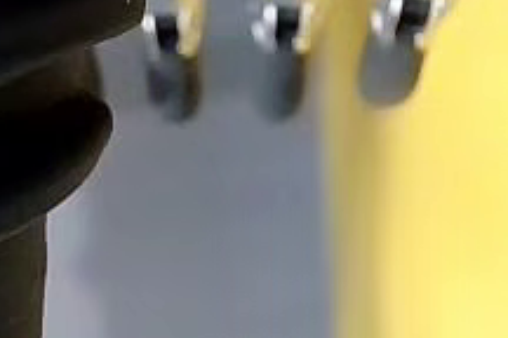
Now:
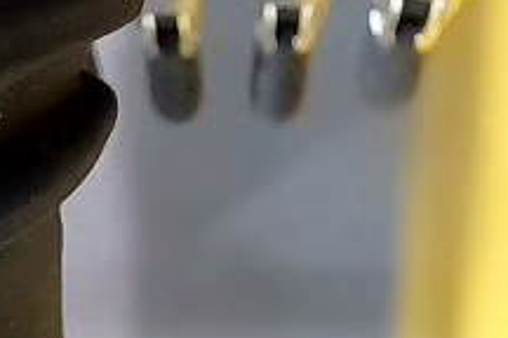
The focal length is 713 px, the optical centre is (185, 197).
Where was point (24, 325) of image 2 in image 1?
on the gripper
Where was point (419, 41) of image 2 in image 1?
on the gripper
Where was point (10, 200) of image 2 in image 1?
on the gripper
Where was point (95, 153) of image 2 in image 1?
on the gripper
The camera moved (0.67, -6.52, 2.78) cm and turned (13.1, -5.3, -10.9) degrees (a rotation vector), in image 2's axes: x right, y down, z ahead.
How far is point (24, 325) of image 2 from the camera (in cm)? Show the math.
In image 1: it moves with the camera, so can't triangulate
Depth: about 8.0 cm
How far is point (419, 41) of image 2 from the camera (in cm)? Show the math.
In image 1: it moves with the camera, so can't triangulate
Depth: about 17.0 cm
